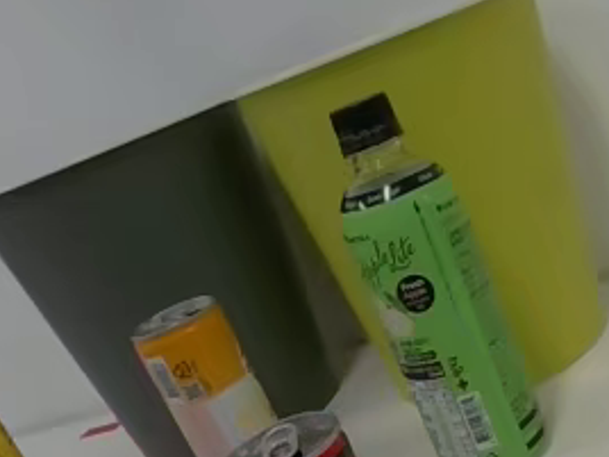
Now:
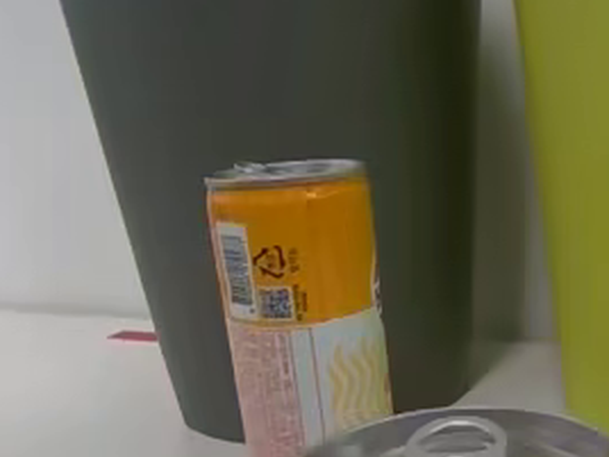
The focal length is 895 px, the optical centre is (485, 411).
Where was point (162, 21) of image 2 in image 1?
[66, 244]
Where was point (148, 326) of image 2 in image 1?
[107, 421]
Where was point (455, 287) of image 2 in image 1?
[302, 330]
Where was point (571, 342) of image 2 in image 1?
[378, 345]
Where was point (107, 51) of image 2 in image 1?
[36, 269]
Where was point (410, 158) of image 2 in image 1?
[242, 267]
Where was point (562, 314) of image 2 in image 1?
[367, 330]
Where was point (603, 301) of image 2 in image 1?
hidden
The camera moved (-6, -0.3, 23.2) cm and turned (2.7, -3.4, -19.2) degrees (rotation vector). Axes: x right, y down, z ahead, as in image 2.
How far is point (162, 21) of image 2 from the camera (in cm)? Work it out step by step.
In image 1: (66, 244)
Lens distortion: small
Corrected for the turn = (66, 244) rotated by (-2.7, 3.4, 19.2) degrees = (200, 175)
Parallax in y = 175 - 21 = 154 px
Pixels from centre = 175 - 411 = -236 px
Depth = (focal length * move down - pixels from centre * move ahead) / parallax = (895 * (-0.3) - (-236) * 23.2) / 154 = (-268.5 - (-5475.2)) / 154 = 5206.7 / 154 = 33.8 cm
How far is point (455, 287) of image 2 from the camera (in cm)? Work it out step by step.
In image 1: (302, 330)
Lens distortion: small
Corrected for the turn = (302, 330) rotated by (-2.7, 3.4, 19.2) degrees = (386, 326)
Parallax in x = 386 - 455 = -69 px
Pixels from centre = 386 - 485 = -99 px
Depth = (focal length * move right - pixels from centre * move ahead) / parallax = (895 * (-6) - (-99) * 23.2) / (-69) = (-5370 - (-2296.8)) / (-69) = -3073.2 / (-69) = 44.5 cm
